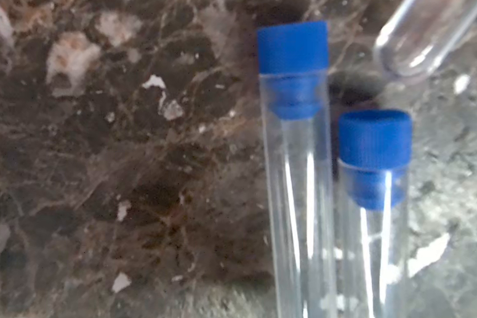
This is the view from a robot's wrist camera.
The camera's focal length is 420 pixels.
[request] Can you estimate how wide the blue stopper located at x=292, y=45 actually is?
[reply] 0.014 m
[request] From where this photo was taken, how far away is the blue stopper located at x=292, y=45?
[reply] 0.089 m
